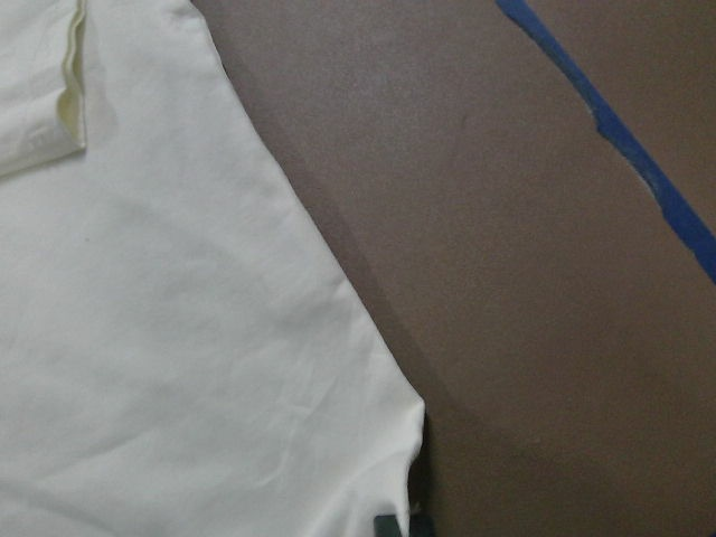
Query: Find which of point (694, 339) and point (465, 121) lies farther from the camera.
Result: Point (465, 121).
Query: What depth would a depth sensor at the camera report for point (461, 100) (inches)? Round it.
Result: 8in.
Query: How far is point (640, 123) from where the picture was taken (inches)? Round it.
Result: 8in.
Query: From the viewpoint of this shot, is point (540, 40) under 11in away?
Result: Yes.
